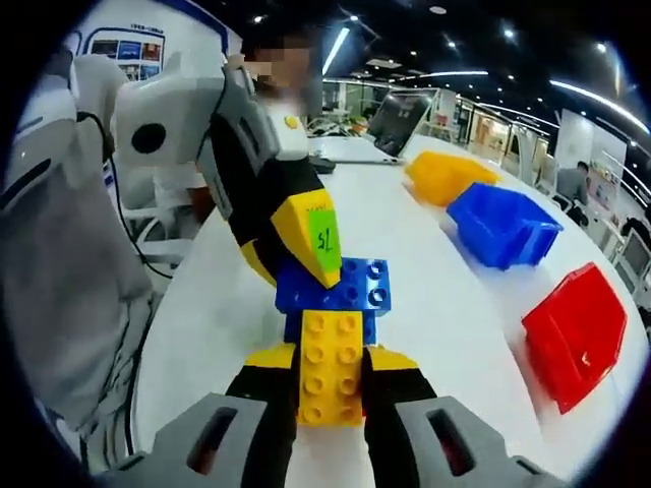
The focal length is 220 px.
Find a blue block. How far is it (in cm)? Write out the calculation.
Location: (362, 290)
Edges: (277, 285), (389, 287)
Span in pixels = √((389 − 277)² + (287 − 285)²) = 112 px
True span ≈ 6.0 cm
Distance = focal length × true span / span in pixels = 220 × 6.0 / 112 = 11.8 cm
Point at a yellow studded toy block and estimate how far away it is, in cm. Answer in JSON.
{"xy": [331, 338], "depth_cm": 10.0}
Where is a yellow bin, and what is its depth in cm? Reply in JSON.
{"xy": [441, 177], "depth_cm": 33.1}
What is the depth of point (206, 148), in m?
0.113
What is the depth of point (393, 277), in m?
0.214
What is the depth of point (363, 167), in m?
0.515
